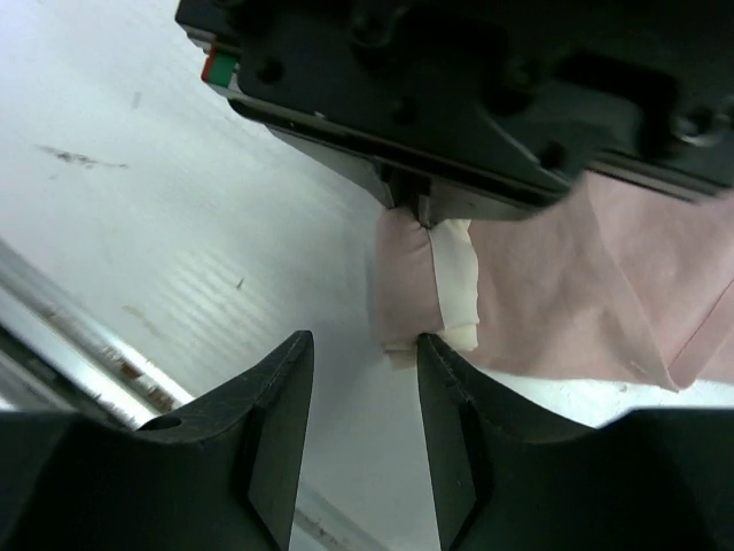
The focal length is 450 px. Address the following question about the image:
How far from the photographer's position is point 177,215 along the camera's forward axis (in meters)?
0.159

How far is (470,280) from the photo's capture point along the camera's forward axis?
0.141 m

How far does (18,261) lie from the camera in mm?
155

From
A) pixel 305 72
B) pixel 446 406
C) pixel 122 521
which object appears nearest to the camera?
pixel 122 521

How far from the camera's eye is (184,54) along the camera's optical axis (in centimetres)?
15.6

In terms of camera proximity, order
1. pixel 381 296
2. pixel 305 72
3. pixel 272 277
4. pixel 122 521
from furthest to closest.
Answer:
pixel 272 277 → pixel 381 296 → pixel 305 72 → pixel 122 521

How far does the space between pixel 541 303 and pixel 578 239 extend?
28mm

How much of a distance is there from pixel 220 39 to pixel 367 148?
0.027 m

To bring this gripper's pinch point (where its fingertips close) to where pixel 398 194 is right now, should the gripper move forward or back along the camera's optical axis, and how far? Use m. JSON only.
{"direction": "back", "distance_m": 0.028}

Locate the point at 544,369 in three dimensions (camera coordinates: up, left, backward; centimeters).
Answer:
(-3.6, -6.9, -17.3)

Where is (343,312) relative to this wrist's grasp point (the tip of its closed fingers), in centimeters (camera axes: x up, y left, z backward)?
(0.5, 0.5, -1.6)

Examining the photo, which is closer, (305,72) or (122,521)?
(122,521)

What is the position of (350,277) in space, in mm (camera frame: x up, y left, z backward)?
(-1, 5, -165)

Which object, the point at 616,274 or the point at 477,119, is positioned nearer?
the point at 477,119

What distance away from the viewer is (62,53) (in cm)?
15.3

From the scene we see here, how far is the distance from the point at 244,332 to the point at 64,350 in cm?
6.3

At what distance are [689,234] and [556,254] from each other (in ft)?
0.181

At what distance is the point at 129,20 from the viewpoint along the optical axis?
0.154 m

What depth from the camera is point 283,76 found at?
2.51 inches

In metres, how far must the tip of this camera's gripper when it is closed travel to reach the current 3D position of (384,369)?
0.027

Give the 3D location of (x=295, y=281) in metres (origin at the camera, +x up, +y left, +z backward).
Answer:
(-0.003, 0.025, -0.163)

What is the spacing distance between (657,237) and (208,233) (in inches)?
6.68

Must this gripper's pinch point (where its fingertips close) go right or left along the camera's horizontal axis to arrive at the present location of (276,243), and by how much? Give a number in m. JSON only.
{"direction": "left", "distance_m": 0.028}

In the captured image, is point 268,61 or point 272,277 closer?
point 268,61

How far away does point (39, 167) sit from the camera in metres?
0.154

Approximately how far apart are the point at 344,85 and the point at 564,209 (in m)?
0.132

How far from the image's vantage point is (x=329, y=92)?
0.206ft
